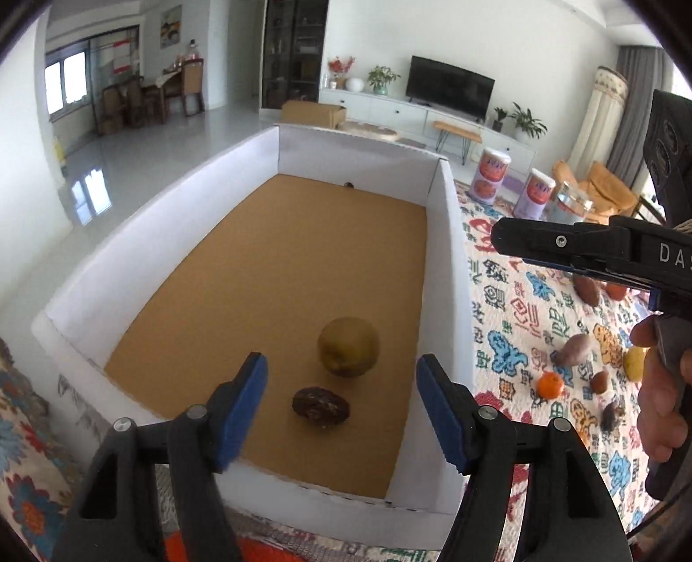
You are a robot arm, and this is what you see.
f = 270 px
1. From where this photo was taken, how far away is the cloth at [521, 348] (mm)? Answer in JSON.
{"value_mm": 277}
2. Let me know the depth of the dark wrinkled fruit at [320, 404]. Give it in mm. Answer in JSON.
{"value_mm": 176}
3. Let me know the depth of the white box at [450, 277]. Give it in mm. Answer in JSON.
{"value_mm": 202}
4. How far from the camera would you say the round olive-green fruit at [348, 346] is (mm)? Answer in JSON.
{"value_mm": 189}
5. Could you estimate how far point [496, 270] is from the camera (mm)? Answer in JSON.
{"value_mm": 373}
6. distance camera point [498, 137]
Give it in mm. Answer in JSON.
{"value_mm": 2163}
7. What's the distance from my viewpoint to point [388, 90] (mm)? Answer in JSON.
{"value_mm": 2367}
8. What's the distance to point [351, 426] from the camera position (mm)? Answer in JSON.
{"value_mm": 196}
